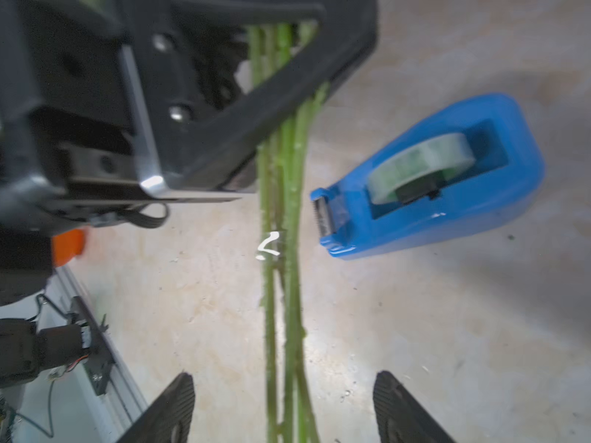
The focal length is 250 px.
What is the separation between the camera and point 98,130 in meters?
0.072

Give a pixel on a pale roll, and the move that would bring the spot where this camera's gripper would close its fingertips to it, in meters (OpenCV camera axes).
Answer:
(422, 161), offset (0.062, -0.079, 0.024)

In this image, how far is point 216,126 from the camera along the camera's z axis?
75 millimetres

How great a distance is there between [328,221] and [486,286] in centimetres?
9.7

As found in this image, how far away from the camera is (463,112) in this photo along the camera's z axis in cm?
12.1

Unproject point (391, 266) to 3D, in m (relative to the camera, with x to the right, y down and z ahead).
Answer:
(0.067, 0.030, 0.175)

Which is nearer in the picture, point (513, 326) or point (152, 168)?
point (152, 168)

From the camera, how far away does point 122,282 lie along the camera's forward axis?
394 millimetres

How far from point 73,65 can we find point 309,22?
67mm

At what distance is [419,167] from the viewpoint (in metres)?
0.118

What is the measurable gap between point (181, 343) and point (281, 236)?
28.1 cm

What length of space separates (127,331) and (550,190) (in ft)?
1.614

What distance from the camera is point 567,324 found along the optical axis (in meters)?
0.129

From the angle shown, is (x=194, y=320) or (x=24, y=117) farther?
(x=194, y=320)

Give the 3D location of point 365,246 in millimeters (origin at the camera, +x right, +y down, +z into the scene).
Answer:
(41, 14, 148)

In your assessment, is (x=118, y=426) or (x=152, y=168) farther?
(x=118, y=426)

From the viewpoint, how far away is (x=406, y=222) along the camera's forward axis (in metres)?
0.131

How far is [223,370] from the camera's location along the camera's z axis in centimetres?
25.5

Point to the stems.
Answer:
(285, 306)
